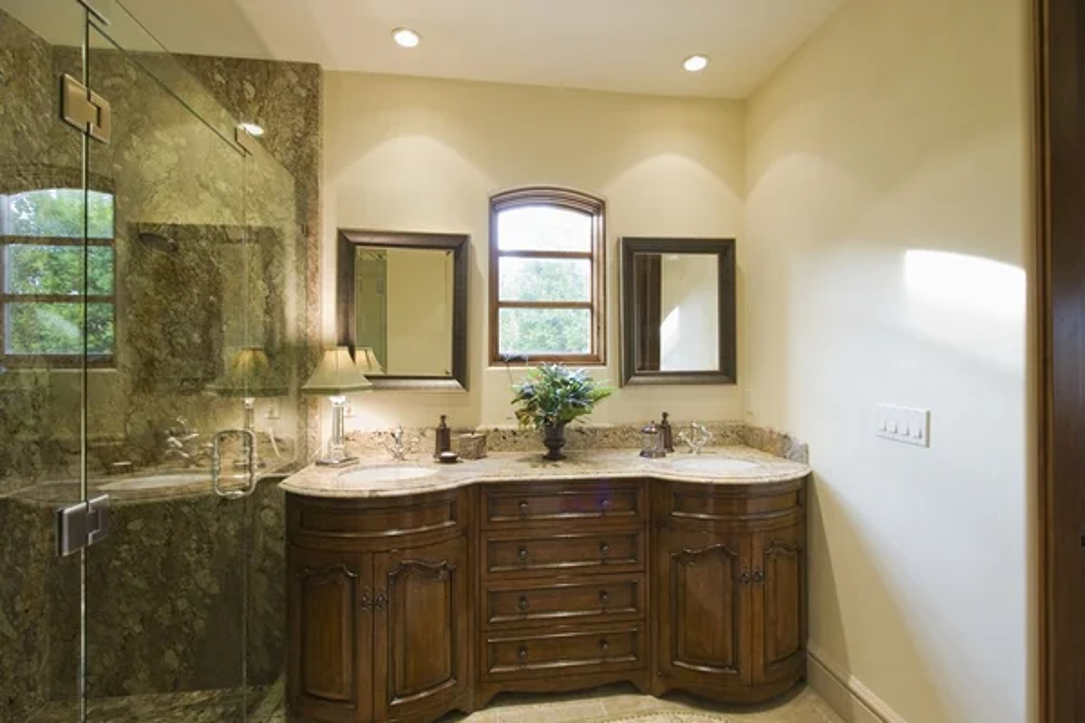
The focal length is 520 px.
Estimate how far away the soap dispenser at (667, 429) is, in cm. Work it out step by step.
Edge pixels: (663, 411), (670, 452)
Real size ≈ 20.3 cm
Size in pixels = sqrt((670 - 663)^2 + (452 - 411)^2) = 42 px
Distance = focal length * real size / size in pixels = 520 * 20.3 / 42 = 251.3 cm
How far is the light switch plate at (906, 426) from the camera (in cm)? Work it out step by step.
Edge pixels: (876, 426), (929, 426)
Real size ≈ 17.8 cm
Size in pixels = 929 - 876 = 53 px
Distance = focal length * real size / size in pixels = 520 * 17.8 / 53 = 174.6 cm
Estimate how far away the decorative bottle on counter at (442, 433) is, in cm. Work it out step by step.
Edge pixels: (441, 414), (440, 457)
Real size ≈ 20.0 cm
Size in pixels = sqrt((441 - 440)^2 + (457 - 414)^2) = 43 px
Distance = focal length * real size / size in pixels = 520 * 20.0 / 43 = 241.9 cm
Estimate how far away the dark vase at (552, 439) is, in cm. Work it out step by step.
Edge pixels: (554, 421), (554, 461)
Real size ≈ 18.5 cm
Size in pixels = 461 - 421 = 40 px
Distance = focal length * real size / size in pixels = 520 * 18.5 / 40 = 240.5 cm
